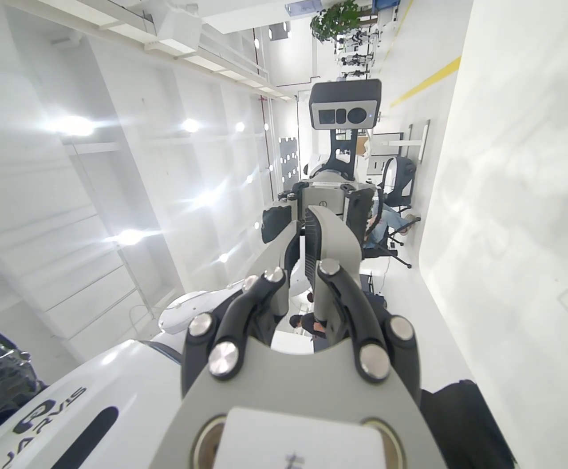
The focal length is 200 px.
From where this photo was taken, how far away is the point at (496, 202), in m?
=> 0.247 m
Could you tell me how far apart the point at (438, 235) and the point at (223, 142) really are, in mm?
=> 5575 mm
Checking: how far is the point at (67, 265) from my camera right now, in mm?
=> 2891 mm
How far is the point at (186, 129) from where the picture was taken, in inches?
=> 166.7 in
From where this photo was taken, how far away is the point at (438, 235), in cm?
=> 39.1 cm
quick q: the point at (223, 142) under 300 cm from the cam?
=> nope
